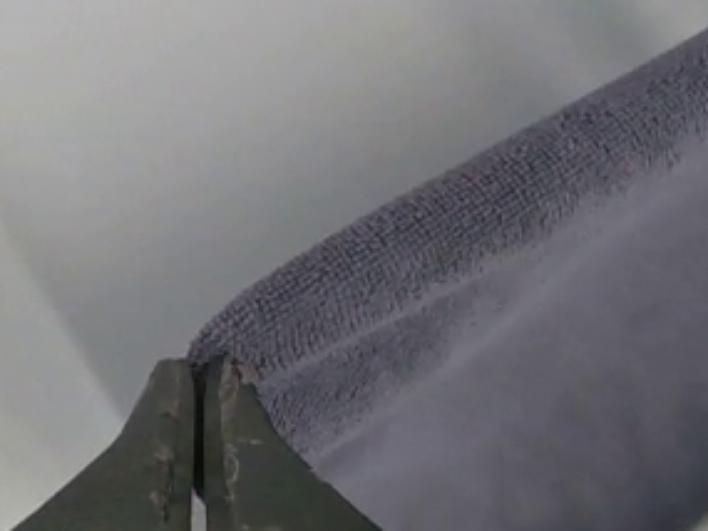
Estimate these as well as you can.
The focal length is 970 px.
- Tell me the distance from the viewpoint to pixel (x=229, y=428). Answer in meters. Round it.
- 0.11 m
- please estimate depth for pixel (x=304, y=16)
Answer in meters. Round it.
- 0.48 m
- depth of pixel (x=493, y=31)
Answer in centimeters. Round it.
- 49 cm
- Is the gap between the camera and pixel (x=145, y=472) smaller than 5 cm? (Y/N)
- N
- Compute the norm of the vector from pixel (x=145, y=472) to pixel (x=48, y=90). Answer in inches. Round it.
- 15 in
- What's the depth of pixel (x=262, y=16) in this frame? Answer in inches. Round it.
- 19 in
